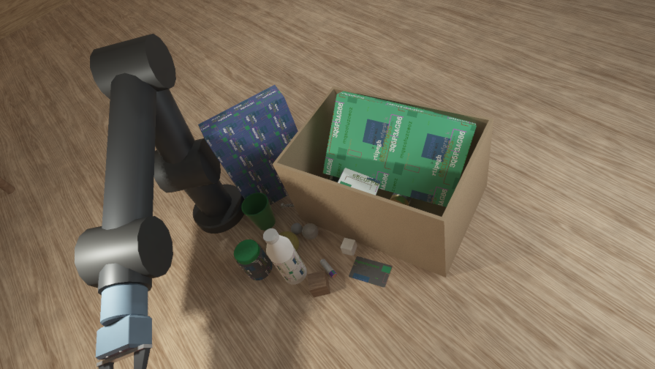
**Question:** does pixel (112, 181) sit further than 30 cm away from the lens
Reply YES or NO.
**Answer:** YES

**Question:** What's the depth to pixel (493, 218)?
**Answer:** Around 92.9 cm

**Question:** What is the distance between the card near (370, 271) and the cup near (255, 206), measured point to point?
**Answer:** Around 34.1 cm

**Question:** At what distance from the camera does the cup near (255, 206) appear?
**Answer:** Around 105.5 cm

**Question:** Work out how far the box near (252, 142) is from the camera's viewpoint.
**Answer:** Around 94.3 cm

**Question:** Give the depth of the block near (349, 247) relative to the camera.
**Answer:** Around 93.9 cm

